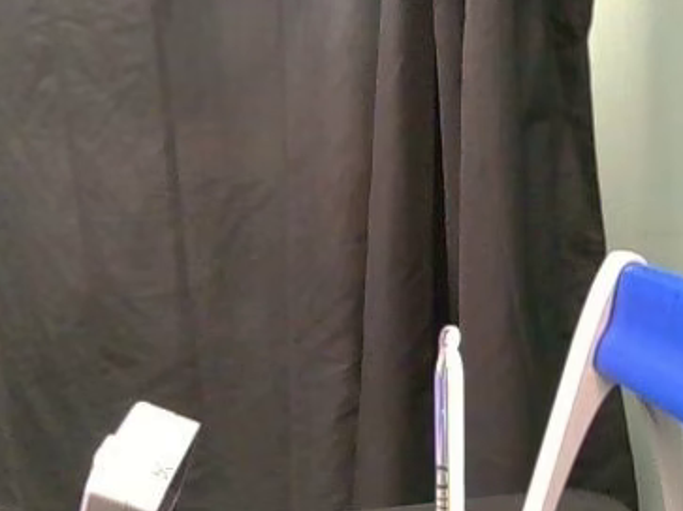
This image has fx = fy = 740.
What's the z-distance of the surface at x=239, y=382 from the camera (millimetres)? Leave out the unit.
1218
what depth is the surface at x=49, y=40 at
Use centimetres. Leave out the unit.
123.7
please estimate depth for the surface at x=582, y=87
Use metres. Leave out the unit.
0.931
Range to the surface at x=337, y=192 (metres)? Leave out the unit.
1.084
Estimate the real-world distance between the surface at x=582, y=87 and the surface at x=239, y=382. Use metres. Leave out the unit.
0.696
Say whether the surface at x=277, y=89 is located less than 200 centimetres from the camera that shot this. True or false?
True
